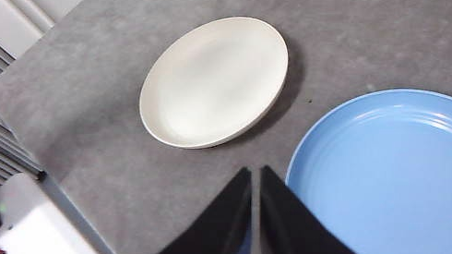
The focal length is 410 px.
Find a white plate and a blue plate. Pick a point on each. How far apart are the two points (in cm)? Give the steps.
White plate: pixel (214, 79), depth ≈ 53.7 cm
Blue plate: pixel (412, 189), depth ≈ 36.4 cm
Offset across the image ≈ 21.3 cm
Depth offset = 53.7 - 36.4 = 17.3 cm
Distance = sqrt(offset across the image^2 + depth offset^2) = sqrt(21.3^2 + 17.3^2) = 27.4 cm
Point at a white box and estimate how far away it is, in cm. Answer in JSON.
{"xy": [26, 248], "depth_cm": 49.3}
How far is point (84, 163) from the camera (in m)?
0.539
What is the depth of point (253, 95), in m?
0.488
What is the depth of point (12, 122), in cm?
64.8
